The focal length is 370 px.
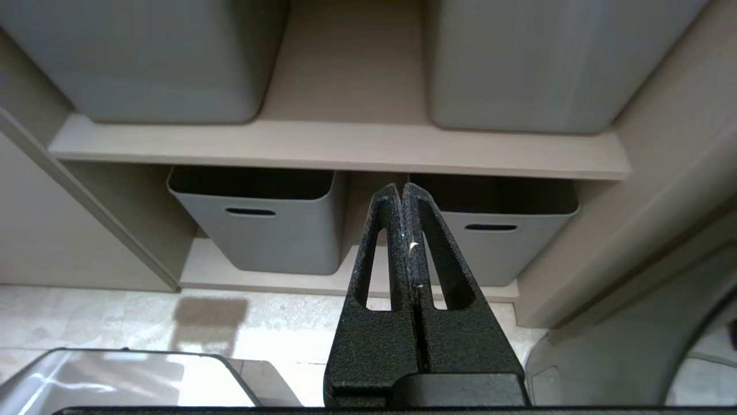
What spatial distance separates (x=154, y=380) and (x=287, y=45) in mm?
509

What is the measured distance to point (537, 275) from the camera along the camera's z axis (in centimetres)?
67.4

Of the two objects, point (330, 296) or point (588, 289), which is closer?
point (588, 289)

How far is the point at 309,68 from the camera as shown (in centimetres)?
54.1

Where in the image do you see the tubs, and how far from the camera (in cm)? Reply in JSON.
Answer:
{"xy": [253, 227], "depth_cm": 61.3}

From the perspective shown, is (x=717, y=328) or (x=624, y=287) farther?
(x=624, y=287)

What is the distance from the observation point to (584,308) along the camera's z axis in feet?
2.148

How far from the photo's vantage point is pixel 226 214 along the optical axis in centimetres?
58.0

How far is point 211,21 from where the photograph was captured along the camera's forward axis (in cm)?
35.1

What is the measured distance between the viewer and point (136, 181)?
60.3 centimetres

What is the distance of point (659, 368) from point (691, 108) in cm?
25.9

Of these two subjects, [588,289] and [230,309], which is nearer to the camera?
[588,289]

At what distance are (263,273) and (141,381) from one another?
32.3 cm

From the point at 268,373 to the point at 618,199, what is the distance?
2.125 ft

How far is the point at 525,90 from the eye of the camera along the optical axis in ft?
1.313

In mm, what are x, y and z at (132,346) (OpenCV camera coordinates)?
(-468, 282, 728)

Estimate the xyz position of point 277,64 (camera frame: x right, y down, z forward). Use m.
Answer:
(-0.134, -0.203, 0.543)

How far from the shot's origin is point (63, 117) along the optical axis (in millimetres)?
464
